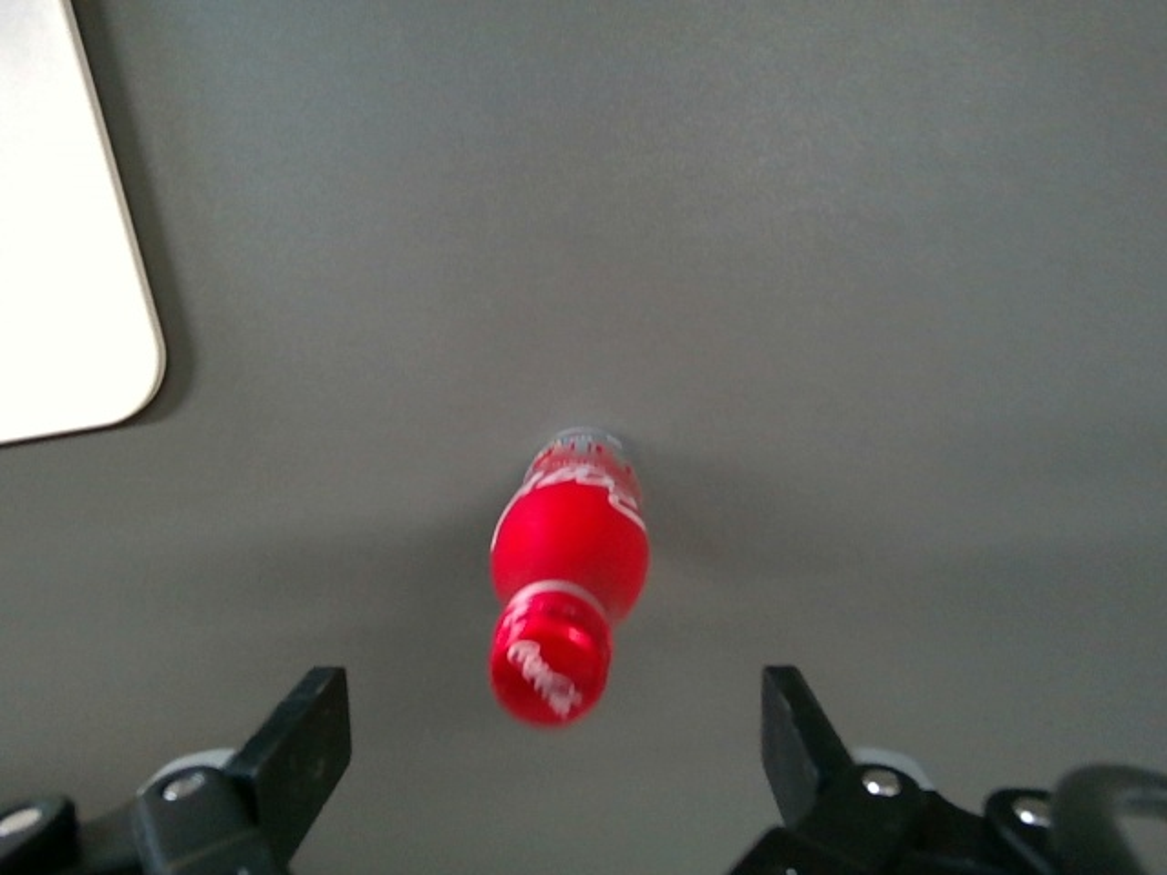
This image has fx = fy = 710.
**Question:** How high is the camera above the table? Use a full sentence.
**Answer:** The lens's height over the table is 31.8 cm.

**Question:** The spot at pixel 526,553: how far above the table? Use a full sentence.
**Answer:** Relative to the table, the height of the spot at pixel 526,553 is 12.7 cm.

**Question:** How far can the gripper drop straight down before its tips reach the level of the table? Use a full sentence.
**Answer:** The fingertips are 17.3 cm off the table.

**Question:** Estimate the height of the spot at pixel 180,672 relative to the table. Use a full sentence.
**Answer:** The spot at pixel 180,672 is 0.0 cm above the table.

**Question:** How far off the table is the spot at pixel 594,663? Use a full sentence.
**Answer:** Relative to the table, the height of the spot at pixel 594,663 is 16.6 cm.

